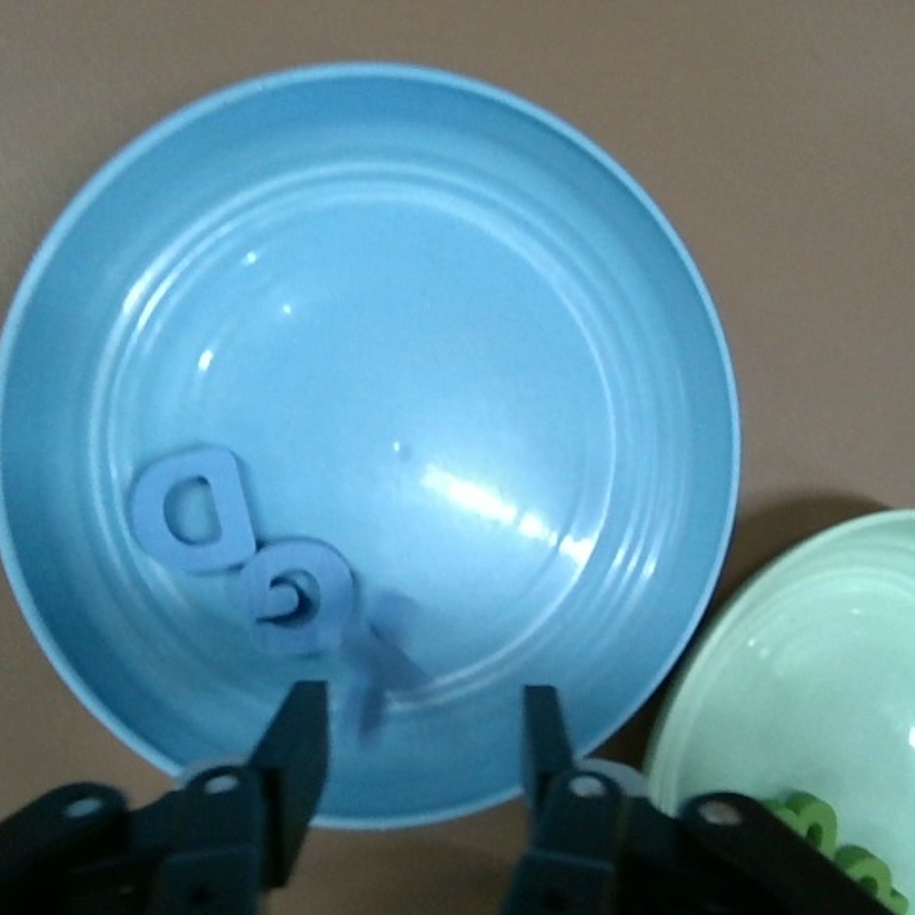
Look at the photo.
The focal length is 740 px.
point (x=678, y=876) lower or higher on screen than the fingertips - lower
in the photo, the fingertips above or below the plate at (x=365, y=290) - below
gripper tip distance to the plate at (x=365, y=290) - 0.12 m
